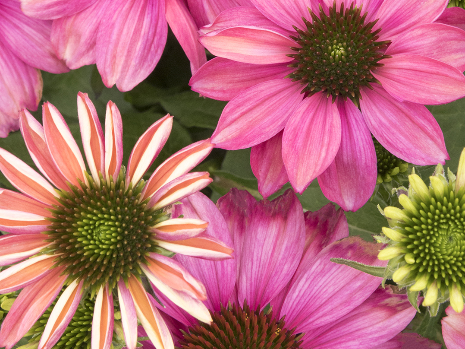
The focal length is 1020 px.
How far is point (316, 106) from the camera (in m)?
0.277
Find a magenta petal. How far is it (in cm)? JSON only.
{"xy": [263, 242], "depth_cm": 27.9}
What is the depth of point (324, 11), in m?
0.283
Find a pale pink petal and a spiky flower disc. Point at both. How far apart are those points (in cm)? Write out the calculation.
Pale pink petal: at (351, 162), depth: about 27.3 cm
Spiky flower disc: at (453, 238), depth: about 24.9 cm
Difference across the image: about 2.8 cm
Depth difference = 27.3 - 24.9 = 2.4 cm
Straight-line distance = sqrt(difference across the image^2 + depth difference^2) = sqrt(2.8^2 + 2.4^2) = 3.7 cm
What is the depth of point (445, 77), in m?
0.260
